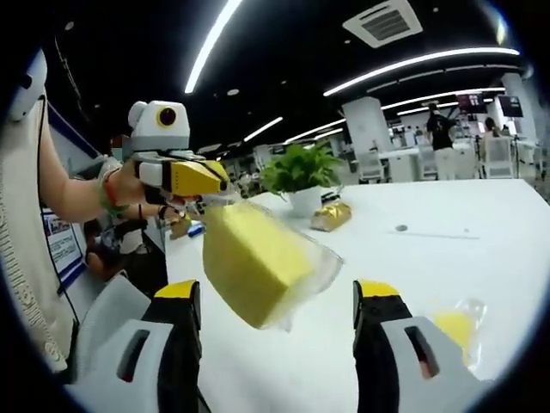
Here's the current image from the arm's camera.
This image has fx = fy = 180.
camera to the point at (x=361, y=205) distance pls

0.756 m

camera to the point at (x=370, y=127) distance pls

4.384 m

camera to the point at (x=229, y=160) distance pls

5.465 m

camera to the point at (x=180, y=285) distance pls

0.092 m

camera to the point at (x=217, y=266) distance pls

0.121 m

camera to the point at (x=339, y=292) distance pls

0.310 m

